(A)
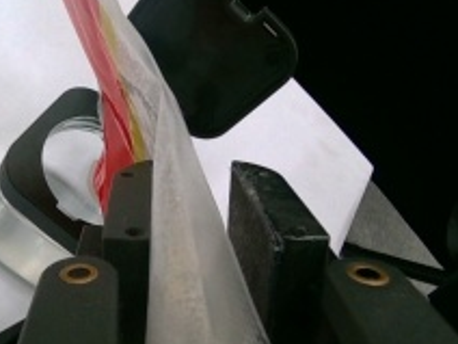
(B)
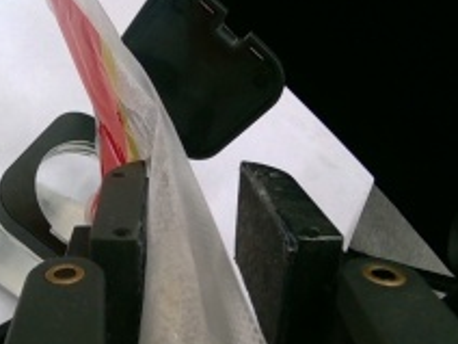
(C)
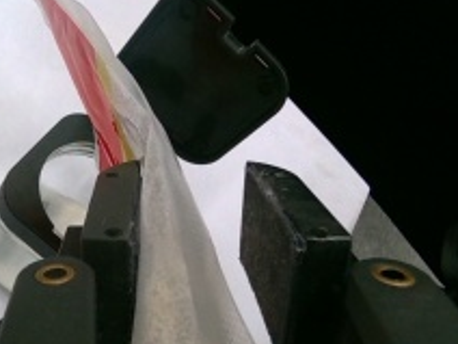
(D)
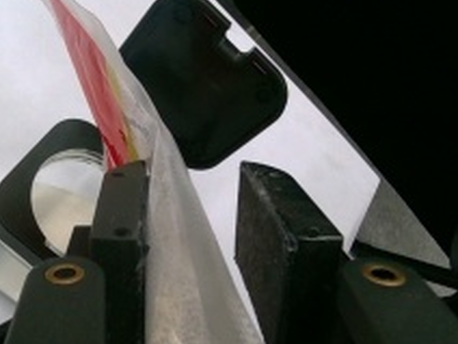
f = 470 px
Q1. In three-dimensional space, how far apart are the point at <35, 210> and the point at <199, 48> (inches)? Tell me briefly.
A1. I get 5.8 in.

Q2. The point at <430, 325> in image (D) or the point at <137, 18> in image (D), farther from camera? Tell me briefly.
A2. The farther one is the point at <137, 18> in image (D).

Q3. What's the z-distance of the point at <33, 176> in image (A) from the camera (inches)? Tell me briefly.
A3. That's 7.5 in.

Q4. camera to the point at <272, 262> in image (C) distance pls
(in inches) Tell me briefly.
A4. 3.6 in or so.

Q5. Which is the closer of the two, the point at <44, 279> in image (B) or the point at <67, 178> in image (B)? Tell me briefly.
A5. The point at <44, 279> in image (B), it seems.

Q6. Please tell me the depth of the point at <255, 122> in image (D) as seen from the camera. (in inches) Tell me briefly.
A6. Around 8.5 in.

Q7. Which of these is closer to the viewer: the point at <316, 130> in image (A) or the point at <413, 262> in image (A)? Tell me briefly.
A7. That would be the point at <316, 130> in image (A).

